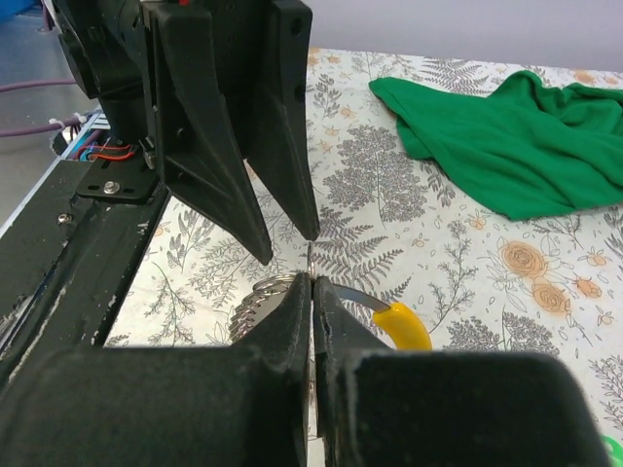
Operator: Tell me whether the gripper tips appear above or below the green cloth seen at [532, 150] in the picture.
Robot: below
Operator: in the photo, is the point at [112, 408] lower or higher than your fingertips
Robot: lower
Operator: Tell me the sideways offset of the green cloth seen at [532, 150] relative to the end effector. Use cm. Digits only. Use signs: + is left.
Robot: -21.7
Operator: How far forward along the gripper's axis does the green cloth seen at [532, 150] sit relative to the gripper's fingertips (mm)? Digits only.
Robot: 228
